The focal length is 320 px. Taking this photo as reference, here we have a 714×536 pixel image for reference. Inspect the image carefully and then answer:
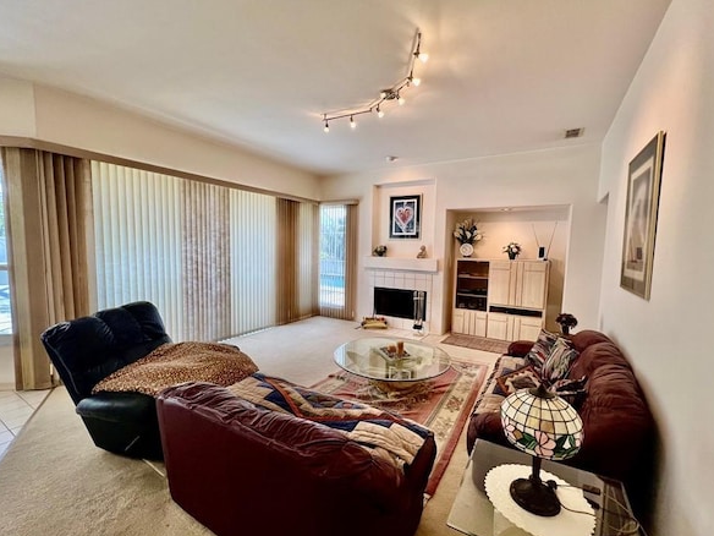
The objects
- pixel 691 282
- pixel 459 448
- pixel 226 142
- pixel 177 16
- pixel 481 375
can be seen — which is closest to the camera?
pixel 691 282

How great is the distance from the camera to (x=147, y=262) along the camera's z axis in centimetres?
383

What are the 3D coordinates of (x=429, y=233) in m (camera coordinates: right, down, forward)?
(1.26, -0.59, 5.46)

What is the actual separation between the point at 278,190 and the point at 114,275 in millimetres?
2675

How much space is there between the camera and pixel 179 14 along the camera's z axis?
6.26ft

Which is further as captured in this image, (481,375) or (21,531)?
(481,375)

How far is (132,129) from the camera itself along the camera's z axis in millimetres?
3438

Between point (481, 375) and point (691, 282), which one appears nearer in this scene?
point (691, 282)

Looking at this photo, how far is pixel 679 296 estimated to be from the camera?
4.27ft

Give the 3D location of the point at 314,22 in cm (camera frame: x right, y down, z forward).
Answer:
(-25, -149, 196)

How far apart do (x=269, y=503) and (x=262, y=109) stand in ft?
10.7

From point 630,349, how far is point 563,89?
7.03 ft

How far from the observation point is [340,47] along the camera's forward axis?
2.19 m

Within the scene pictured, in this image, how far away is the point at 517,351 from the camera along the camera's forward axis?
10.4 ft

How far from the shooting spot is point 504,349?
14.6 feet

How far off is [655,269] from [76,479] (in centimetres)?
350

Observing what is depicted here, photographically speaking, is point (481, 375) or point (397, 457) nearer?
point (397, 457)

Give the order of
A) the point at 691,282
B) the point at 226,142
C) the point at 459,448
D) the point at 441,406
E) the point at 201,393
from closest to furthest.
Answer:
1. the point at 691,282
2. the point at 201,393
3. the point at 459,448
4. the point at 441,406
5. the point at 226,142

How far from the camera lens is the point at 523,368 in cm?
269

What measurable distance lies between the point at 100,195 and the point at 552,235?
19.5 ft

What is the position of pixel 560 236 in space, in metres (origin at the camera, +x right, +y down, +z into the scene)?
(3.11, -0.47, 4.80)

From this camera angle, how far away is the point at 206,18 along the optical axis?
1.94m

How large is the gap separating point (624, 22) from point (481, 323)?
397 cm
